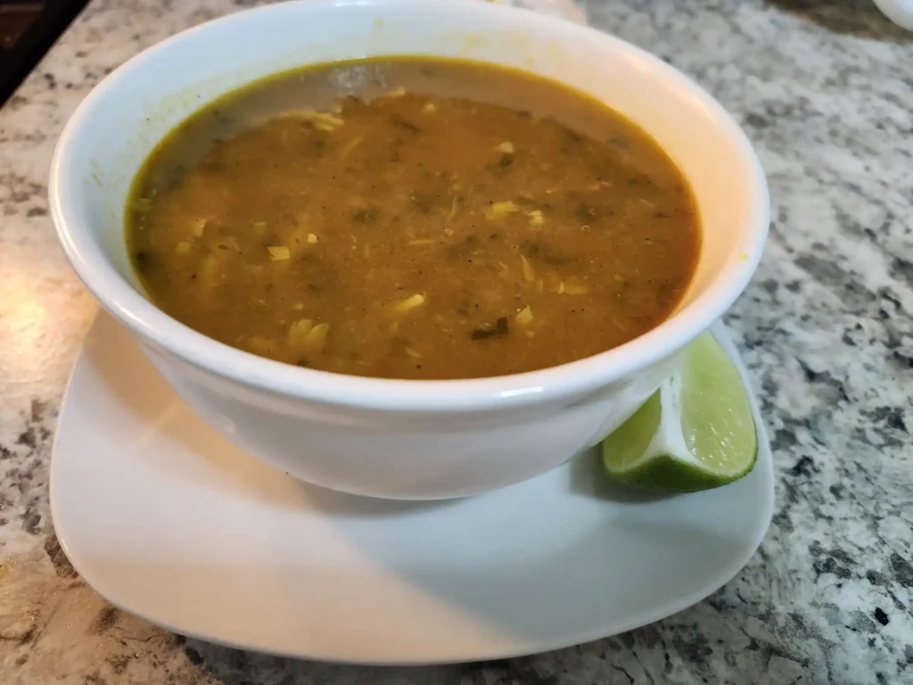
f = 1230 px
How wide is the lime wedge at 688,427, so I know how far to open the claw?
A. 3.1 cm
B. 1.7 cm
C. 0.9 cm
A

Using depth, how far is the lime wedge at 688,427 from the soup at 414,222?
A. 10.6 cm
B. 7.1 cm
B

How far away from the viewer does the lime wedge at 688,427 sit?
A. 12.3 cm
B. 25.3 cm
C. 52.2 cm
B

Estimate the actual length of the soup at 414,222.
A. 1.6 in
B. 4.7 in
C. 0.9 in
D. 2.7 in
B

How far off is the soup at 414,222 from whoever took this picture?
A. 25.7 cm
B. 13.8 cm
A

